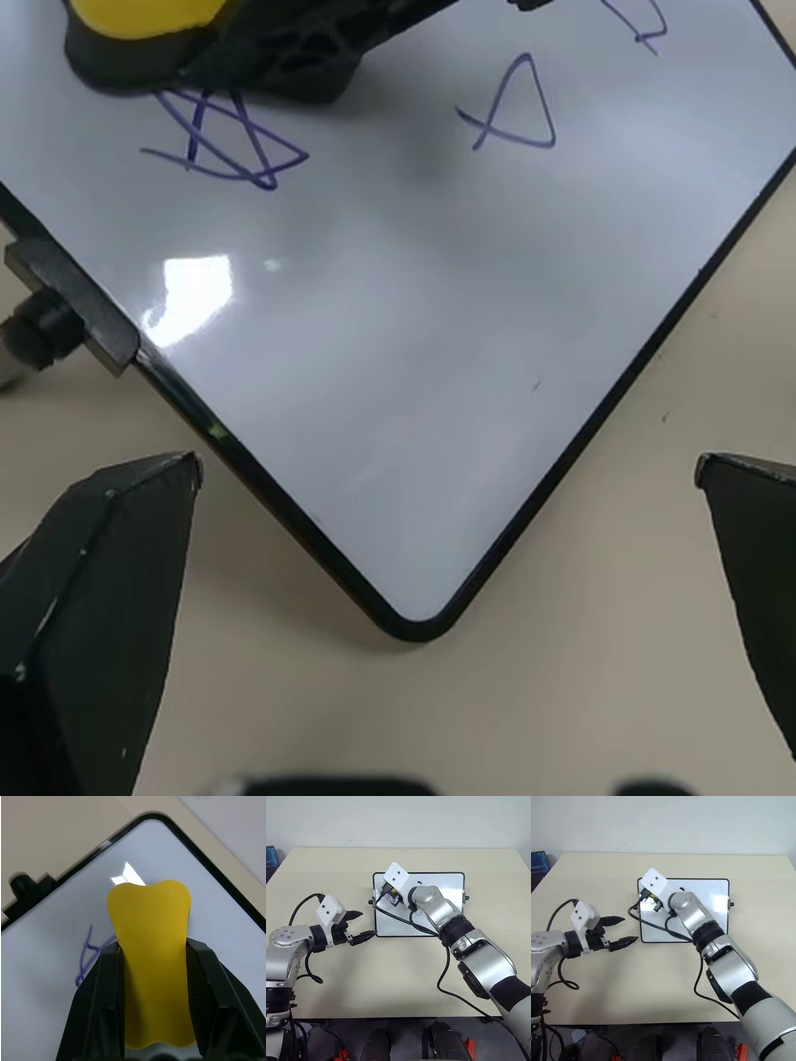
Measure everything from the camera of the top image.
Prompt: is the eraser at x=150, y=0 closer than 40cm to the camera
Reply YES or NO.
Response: YES

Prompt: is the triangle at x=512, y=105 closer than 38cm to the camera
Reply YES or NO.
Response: YES

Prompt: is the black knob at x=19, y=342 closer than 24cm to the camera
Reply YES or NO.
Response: YES

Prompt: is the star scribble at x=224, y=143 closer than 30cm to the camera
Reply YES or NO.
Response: YES

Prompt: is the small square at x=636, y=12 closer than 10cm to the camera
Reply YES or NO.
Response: NO

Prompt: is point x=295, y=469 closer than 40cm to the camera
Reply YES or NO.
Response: YES

